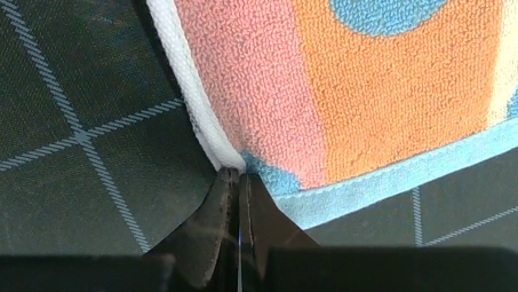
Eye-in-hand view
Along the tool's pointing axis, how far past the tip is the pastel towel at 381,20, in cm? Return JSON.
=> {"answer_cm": 2.3}
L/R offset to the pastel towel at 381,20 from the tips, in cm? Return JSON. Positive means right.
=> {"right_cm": 4.1}
